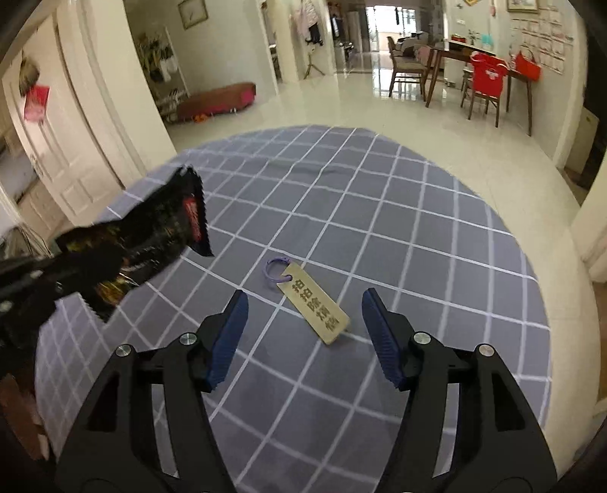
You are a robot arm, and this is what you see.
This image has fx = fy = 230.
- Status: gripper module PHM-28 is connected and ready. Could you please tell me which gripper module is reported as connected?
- The connected gripper module is PHM-28.
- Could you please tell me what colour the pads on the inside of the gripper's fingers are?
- The pads on the gripper's fingers are dark blue.
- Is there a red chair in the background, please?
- Yes, there is.
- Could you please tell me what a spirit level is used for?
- A spirit level is used to check whether a surface is perfectly horizontal or vertical.
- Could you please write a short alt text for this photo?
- A gripper's two fingers reach towards a small item on a checked tabletop, with a bright room in the background.
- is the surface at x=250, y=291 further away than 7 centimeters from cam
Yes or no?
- yes
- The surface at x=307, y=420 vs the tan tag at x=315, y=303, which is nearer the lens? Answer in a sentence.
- Weighing the surface at x=307, y=420 against the tan tag at x=315, y=303 for camera distance, the nearer is the surface at x=307, y=420.
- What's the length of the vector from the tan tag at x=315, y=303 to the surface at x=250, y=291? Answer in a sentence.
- The tan tag at x=315, y=303 and the surface at x=250, y=291 are 4.4 centimeters apart.
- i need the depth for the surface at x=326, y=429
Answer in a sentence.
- The photo places the surface at x=326, y=429 at a depth of 8.6 centimeters.
